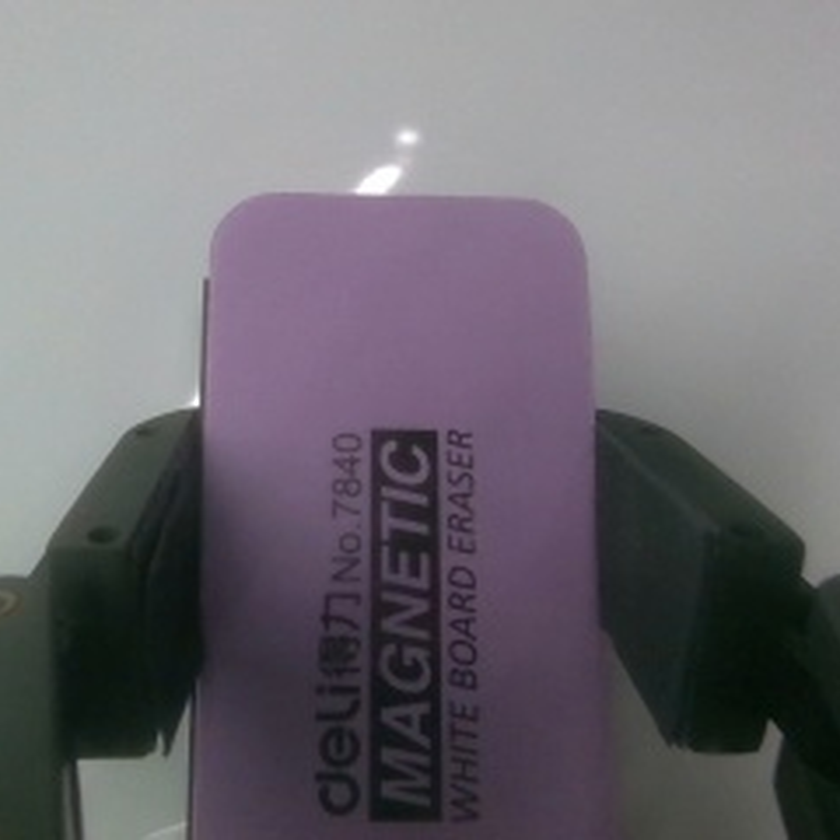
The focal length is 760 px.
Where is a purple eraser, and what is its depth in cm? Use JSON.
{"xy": [404, 691], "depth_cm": 8.9}
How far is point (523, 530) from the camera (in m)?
0.091
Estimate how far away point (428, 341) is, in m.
0.096
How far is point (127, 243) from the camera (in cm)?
18.8
